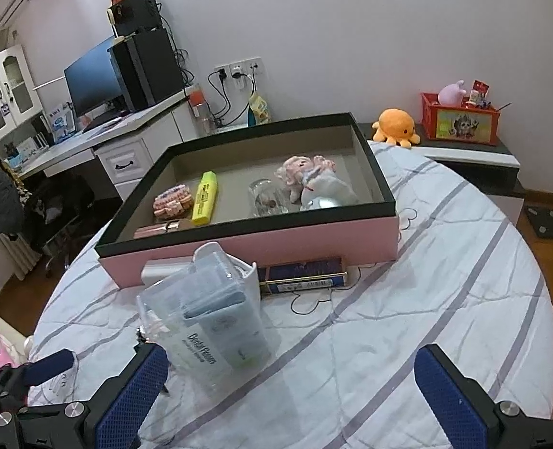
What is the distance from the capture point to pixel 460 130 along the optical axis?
1.016 metres

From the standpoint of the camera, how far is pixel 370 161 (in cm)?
27.7

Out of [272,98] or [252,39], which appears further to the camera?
[272,98]

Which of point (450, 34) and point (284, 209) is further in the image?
point (450, 34)

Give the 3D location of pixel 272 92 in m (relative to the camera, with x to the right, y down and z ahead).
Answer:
(-0.026, -0.659, 1.366)

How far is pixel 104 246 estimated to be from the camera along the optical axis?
0.827ft

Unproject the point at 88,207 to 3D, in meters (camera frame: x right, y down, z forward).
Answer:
(-1.218, -0.150, 1.650)

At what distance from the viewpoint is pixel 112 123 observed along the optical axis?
47.87 inches

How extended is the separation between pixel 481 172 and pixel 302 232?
1.107 meters

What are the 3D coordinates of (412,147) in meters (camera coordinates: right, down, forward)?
(0.523, -0.316, 1.048)

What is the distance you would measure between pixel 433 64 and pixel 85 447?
4.907 feet

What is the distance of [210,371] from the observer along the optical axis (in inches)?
6.37

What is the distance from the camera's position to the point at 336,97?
1.303 meters

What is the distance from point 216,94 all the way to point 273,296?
1439mm

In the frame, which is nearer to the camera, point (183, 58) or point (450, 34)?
point (450, 34)

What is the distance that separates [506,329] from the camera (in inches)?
6.08

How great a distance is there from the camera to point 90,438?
0.167 feet

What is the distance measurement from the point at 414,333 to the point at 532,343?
96 millimetres

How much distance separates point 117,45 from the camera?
99.3 centimetres

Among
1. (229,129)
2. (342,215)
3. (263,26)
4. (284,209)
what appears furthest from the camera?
(229,129)

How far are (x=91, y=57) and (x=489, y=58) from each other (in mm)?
2017

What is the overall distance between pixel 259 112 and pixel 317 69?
34.5cm

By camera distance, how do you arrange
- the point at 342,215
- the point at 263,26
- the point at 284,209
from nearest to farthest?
the point at 342,215 < the point at 284,209 < the point at 263,26
